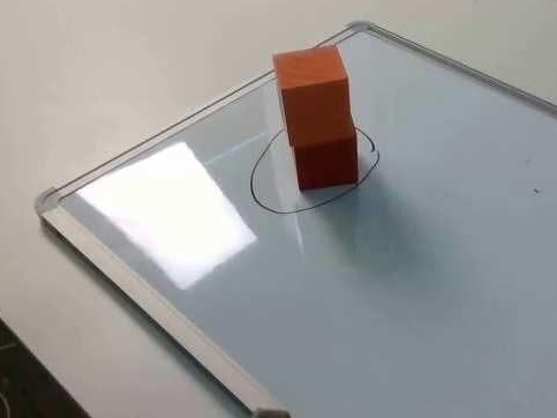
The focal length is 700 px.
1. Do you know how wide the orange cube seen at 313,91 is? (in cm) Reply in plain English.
A gripper closing on the orange cube seen at 313,91 needs an opening of about 4.9 centimeters.
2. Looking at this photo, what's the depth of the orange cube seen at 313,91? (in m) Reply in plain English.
Relative to the camera, the orange cube seen at 313,91 sits at a depth of 0.502 meters.
